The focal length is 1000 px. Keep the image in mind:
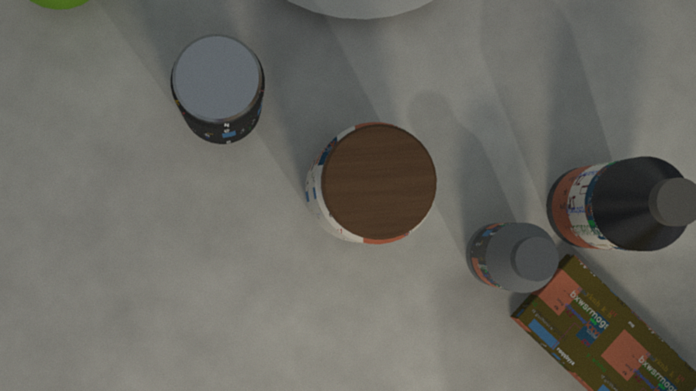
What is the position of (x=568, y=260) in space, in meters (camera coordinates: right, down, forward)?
(0.169, 0.050, 0.765)

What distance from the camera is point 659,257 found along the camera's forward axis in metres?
0.792

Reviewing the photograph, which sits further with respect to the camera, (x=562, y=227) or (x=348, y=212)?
(x=562, y=227)

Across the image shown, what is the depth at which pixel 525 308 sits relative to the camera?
760 millimetres

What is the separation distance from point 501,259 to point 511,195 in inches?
4.02

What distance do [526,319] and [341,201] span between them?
20.5cm

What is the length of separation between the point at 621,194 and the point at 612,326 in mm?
155

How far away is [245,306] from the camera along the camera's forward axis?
757 millimetres

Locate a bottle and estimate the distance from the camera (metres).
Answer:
[622, 205], 0.650 metres

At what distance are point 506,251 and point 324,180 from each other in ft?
0.467

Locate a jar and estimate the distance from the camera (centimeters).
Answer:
[371, 184], 64.2 centimeters

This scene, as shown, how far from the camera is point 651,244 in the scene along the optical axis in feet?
2.164

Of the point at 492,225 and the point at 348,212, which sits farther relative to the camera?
the point at 492,225

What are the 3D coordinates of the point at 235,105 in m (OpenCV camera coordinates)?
(-0.070, -0.056, 0.618)

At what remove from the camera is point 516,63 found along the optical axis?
785 mm

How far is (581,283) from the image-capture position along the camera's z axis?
0.764 metres

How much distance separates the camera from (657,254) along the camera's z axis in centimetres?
79.2

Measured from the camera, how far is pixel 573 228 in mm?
733
